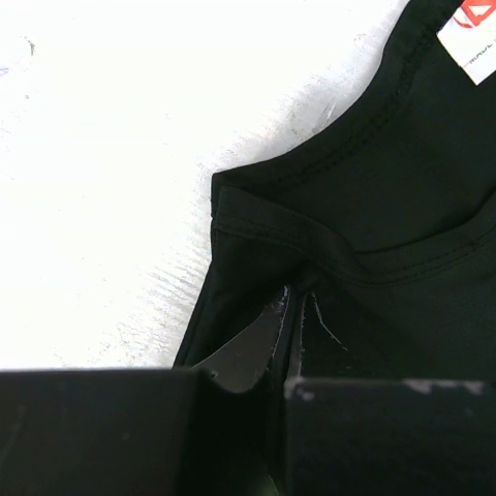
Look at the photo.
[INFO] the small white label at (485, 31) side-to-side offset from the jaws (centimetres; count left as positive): -6
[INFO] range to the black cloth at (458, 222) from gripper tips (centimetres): 6
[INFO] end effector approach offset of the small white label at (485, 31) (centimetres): 6
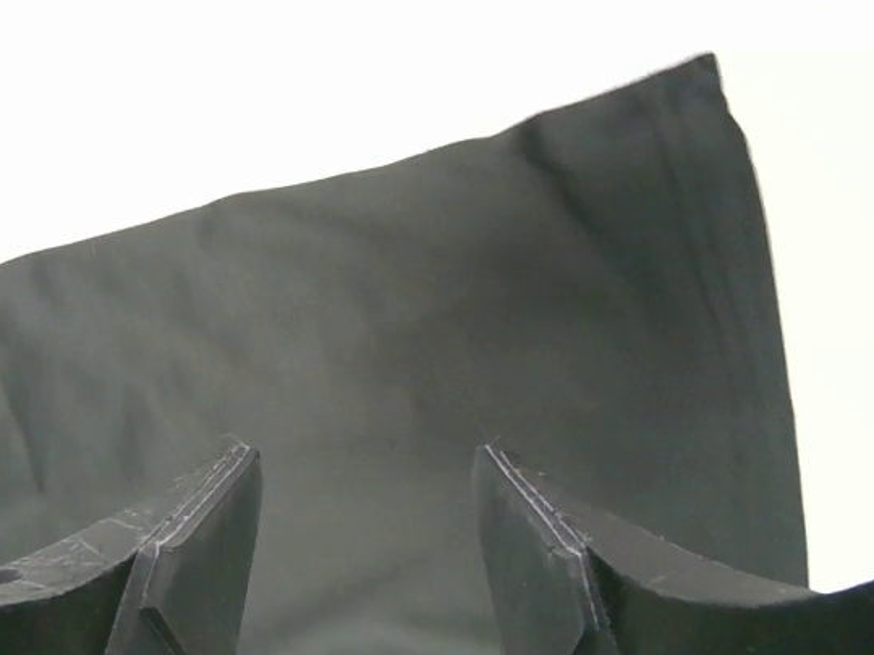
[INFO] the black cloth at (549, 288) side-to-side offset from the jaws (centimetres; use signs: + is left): -6
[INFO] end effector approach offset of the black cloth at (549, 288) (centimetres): 7
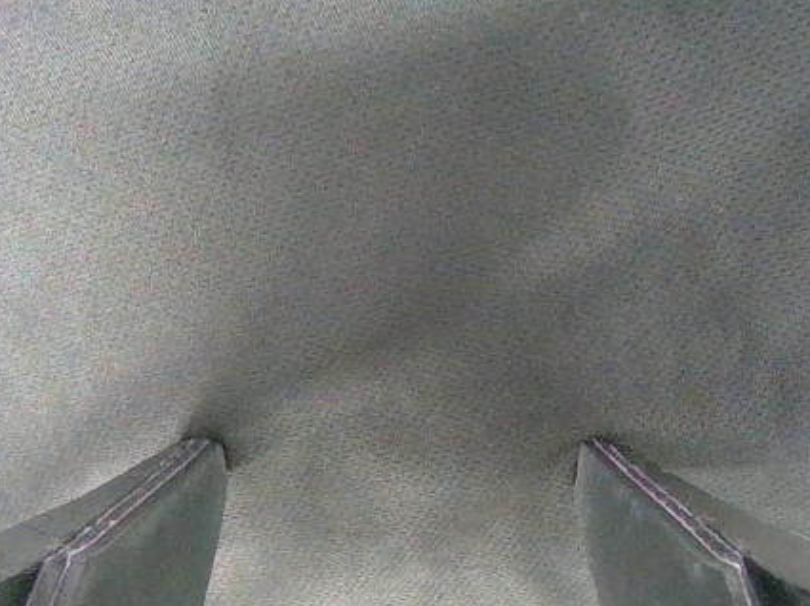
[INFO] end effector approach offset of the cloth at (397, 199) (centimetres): 2
